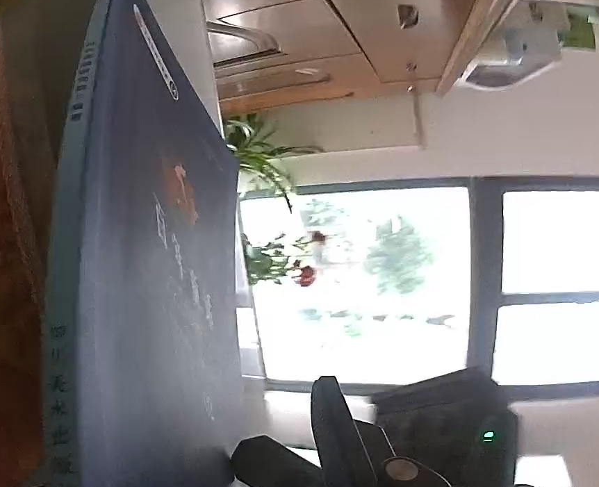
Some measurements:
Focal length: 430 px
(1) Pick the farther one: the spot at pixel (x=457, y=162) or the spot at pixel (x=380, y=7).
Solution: spot at pixel (x=457, y=162)
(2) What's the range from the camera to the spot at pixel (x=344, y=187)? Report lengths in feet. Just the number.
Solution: 5.6
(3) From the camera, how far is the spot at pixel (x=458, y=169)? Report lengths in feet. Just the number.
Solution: 5.0
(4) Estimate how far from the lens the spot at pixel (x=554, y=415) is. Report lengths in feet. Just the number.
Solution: 5.2
